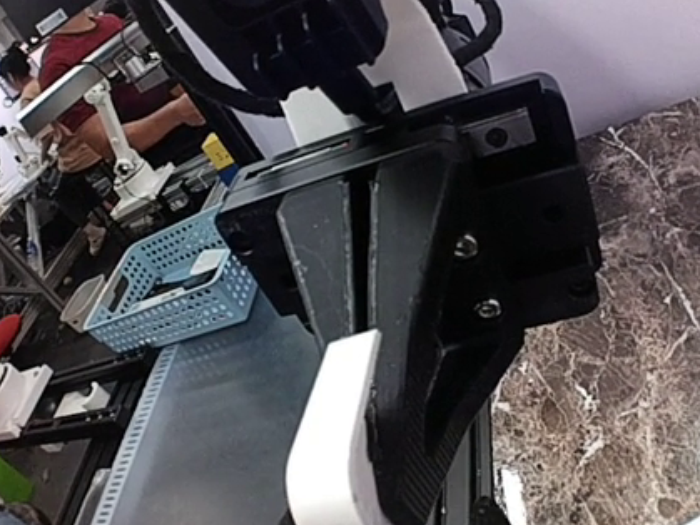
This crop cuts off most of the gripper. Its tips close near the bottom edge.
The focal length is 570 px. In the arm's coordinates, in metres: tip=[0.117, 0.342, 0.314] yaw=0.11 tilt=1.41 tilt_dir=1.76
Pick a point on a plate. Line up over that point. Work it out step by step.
Plate: at (338, 482)
Where the gripper would land: (392, 522)
Offset right in the picture ≈ 0.007 m, ignoring height (the point only appears left of the landing spot because of the viewpoint)
Offset up in the picture ≈ -0.009 m, ignoring height (the point only appears above the landing spot because of the viewpoint)
Picture right, in the arm's axes = (cos(yaw), sin(yaw)) = (cos(0.11), sin(0.11)) = (0.994, 0.110)
Picture up, in the arm's axes = (-sin(yaw), cos(yaw)) = (-0.110, 0.994)
Move = offset right * picture right + offset up * picture up = 0.007 * (0.994, 0.110) + (-0.009) * (-0.110, 0.994) = (0.008, -0.008) m
Goal = tip + move = (0.117, 0.342) + (0.008, -0.008) = (0.125, 0.334) m
Distance to move = sqrt(0.008^2 + (-0.008)^2) = 0.011 m
Lined up already (within 0.02 m)? 0.011 < 0.02, so yes
